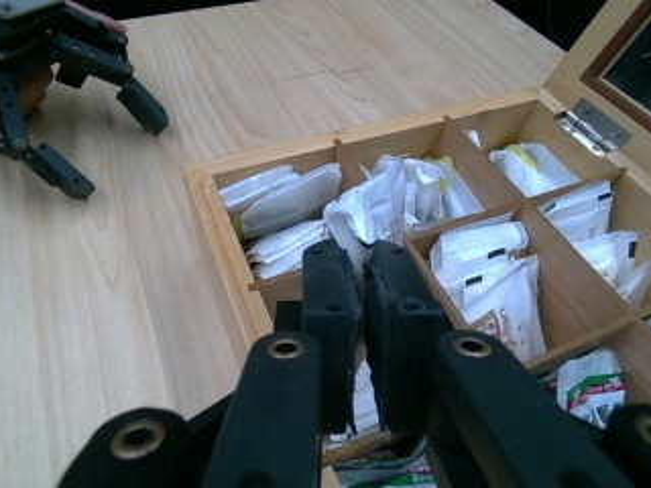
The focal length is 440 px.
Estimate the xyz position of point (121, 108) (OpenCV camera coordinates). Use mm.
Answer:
(-166, -110, 355)

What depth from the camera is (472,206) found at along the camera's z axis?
0.798 feet

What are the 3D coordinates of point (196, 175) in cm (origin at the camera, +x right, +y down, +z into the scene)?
(-6.2, -3.3, 21.1)

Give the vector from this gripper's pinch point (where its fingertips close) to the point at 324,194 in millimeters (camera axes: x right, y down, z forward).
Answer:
(-7, -33, 121)

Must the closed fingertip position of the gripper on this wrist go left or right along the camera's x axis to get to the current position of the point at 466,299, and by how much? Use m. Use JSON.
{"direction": "right", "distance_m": 0.056}

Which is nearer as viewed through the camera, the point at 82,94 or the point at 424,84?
the point at 82,94

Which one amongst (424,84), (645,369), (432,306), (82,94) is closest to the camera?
(432,306)

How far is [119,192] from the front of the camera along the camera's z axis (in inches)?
11.84

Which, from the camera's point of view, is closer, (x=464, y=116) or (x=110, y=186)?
(x=464, y=116)

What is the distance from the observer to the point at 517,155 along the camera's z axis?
281 mm

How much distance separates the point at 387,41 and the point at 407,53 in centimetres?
2.8

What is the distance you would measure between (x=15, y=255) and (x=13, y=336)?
5.7 centimetres

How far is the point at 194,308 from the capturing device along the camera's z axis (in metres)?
0.252

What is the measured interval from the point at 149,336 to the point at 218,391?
1.99 inches

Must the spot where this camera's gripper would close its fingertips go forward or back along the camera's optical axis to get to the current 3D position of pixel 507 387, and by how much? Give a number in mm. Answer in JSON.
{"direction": "back", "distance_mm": 53}

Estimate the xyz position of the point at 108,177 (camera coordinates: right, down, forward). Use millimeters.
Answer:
(-153, -47, 308)

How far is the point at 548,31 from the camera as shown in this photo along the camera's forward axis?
1.414m

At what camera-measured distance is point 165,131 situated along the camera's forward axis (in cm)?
34.3

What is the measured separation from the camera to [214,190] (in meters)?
0.207

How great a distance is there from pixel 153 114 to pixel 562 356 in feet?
0.984

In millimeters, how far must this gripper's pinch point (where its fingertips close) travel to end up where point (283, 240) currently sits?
109

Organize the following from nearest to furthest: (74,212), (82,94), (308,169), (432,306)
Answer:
(432,306), (308,169), (74,212), (82,94)

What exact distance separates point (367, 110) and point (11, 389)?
31.3 centimetres

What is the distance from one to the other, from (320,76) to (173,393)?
0.989 ft

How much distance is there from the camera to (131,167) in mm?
316

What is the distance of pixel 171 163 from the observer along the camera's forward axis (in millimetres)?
321

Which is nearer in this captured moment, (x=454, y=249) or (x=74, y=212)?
(x=454, y=249)
